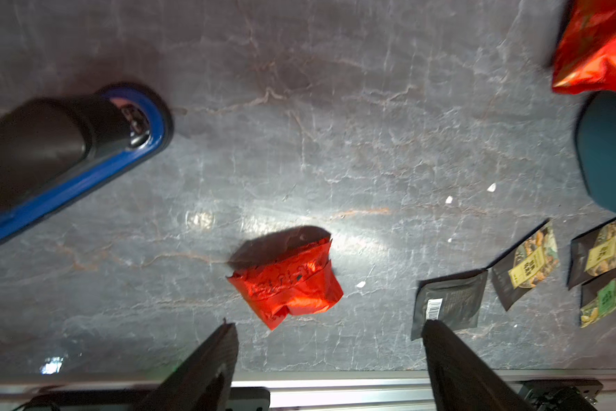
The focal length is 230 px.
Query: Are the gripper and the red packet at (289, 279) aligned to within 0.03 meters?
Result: no
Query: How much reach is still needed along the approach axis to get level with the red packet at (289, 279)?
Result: The red packet at (289, 279) is 6.9 centimeters ahead.
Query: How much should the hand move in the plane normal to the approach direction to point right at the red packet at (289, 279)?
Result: The gripper should go 3.2 centimeters left and 4.0 centimeters down.
